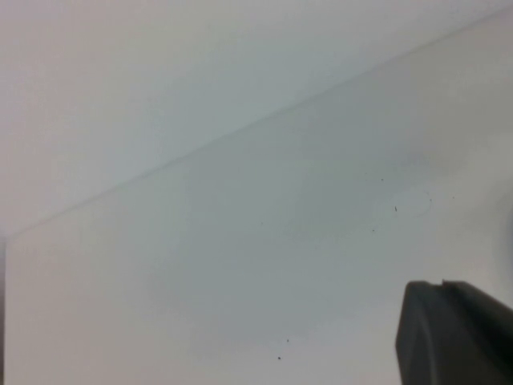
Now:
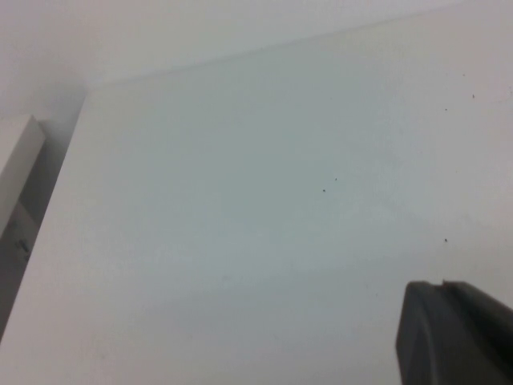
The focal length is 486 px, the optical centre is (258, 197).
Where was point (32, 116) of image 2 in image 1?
out of view
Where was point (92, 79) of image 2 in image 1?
[6, 230]
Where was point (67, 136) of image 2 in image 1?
out of view
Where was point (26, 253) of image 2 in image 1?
out of view
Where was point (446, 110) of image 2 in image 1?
[377, 236]
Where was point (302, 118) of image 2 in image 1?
[241, 259]
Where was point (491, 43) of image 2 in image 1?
[404, 137]
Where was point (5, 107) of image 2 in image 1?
out of view
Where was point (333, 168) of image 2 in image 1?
[285, 329]
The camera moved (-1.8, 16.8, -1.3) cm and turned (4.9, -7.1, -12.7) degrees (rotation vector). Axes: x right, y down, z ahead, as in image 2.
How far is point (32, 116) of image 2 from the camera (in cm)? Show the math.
In image 1: out of view, so can't triangulate
Depth ≈ 58.5 cm
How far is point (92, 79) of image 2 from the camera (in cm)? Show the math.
In image 1: (6, 230)
Lens distortion: small
With the camera's turn undone = (6, 230) rotated by (-4.9, 7.1, 12.7) degrees = (71, 222)
Parallax in y = 222 - 79 = 143 px
Pixels from centre = 222 - 197 = 25 px
Depth = (focal length * move down - pixels from centre * move ahead) / parallax = (486 * 16.8 - 25 * (-1.3)) / 143 = (8164.8 - (-32.5)) / 143 = 8197.3 / 143 = 57.3 cm
